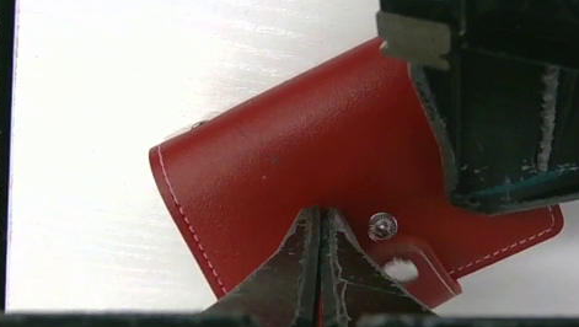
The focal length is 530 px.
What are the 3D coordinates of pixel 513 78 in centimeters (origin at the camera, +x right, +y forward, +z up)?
(3.9, 9.1, 1.5)

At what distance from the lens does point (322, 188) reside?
153mm

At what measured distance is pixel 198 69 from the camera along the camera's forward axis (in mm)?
161

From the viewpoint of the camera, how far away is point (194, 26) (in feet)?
0.519

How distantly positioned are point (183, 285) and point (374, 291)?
0.343ft

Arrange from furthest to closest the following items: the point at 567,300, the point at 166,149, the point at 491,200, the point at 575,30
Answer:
the point at 567,300 → the point at 166,149 → the point at 491,200 → the point at 575,30

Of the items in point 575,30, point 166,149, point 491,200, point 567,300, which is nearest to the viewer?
point 575,30

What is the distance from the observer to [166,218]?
17.2cm

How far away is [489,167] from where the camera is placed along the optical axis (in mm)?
123

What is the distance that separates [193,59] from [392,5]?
0.111 meters

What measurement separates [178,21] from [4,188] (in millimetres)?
74

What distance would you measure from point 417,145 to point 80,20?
10.4 cm

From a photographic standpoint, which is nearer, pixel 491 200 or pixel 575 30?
pixel 575 30

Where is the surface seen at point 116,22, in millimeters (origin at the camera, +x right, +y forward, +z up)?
(-50, 157, 41)

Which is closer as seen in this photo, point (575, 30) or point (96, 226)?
point (575, 30)

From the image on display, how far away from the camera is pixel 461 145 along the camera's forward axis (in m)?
0.120

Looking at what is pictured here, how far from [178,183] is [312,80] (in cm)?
4.7

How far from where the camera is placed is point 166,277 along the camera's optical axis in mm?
176

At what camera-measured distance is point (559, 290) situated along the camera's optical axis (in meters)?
0.183

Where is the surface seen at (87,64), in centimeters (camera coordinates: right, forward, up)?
(-5.9, 16.0, 2.9)

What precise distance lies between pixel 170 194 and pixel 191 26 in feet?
0.163

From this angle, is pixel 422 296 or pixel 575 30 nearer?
pixel 575 30

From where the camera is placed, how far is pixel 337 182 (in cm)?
15.2
